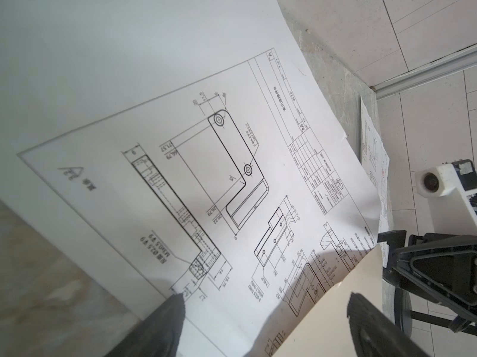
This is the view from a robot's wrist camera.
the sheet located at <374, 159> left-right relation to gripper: Right
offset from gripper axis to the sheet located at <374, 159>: Right: 0.241 metres; down: 0.055 metres
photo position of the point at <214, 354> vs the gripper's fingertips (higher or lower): Lower
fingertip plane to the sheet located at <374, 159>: 0.355 metres
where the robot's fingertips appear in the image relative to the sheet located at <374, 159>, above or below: Below
